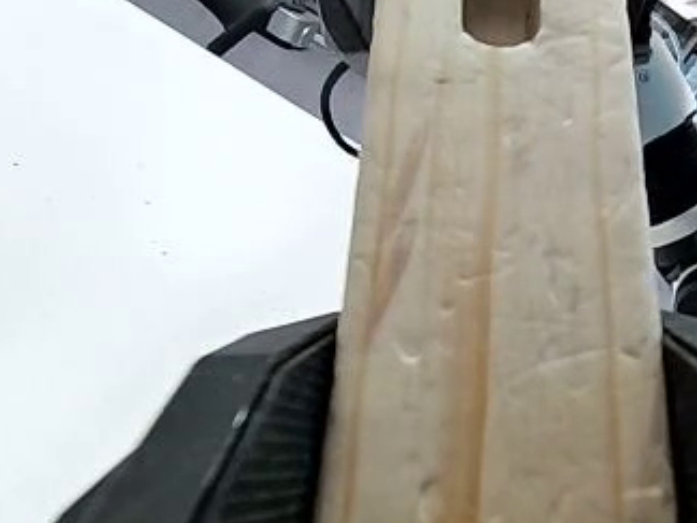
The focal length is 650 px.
How far is the spot at (650, 493) from me, looking through this camera, in centimeters? Tell me briefly.
Answer:
Approximately 6.6 cm.
Checking: how far is the spot at (35, 171) from the spot at (495, 18), in centimeters? Tell me briefly.
Answer:
About 35.6 cm.
How far back from the lens is the spot at (463, 261), in centimeters? Tell me briefly.
Answer:
I'd say 8.2 cm.
Distance of the spot at (35, 171) from the lens, in centimeters? Tell me briefly.
Answer:
Its depth is about 40.5 cm.
